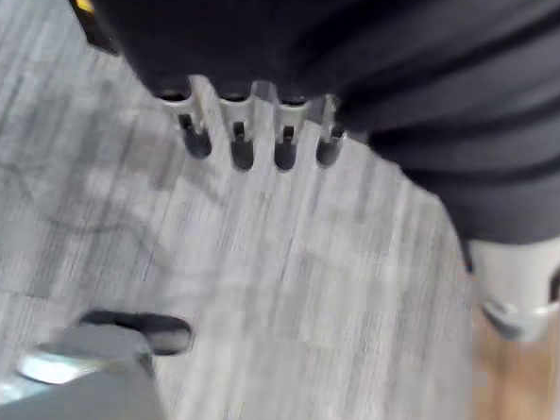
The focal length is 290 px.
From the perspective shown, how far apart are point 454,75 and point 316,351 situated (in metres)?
0.652

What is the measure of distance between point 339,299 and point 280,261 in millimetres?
162

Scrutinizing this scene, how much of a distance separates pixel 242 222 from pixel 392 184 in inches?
14.48

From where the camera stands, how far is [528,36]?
0.057m

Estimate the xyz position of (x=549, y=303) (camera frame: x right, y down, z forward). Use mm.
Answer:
(122, 42, 131)

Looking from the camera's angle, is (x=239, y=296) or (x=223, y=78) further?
(x=239, y=296)

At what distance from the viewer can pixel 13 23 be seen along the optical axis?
0.530 metres

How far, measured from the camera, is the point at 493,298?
138 mm

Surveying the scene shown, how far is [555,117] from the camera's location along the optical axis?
0.072 meters

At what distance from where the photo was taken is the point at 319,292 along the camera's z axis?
0.636m

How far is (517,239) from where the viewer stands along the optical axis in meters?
0.104

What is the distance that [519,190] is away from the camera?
89mm

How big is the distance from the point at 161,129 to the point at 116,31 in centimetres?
52.6

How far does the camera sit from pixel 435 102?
0.249 ft

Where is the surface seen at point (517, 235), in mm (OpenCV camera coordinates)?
(84, 9, 105)

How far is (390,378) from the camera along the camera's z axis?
0.664 metres

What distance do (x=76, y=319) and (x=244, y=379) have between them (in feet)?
1.070

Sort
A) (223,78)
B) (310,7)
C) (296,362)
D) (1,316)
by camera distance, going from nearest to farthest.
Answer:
(310,7), (223,78), (1,316), (296,362)

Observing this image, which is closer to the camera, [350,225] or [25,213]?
[25,213]

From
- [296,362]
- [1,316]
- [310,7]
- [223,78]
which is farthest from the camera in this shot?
[296,362]

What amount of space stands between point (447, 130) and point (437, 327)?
0.769 m

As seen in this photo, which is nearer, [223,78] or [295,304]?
[223,78]

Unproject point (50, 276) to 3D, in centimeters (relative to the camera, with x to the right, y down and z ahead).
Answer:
(-39.3, 11.4, 50.9)
